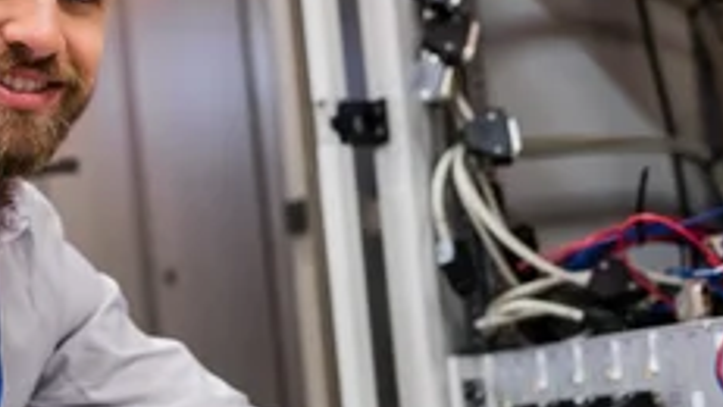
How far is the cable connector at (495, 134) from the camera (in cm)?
187.4
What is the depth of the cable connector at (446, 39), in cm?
191.6
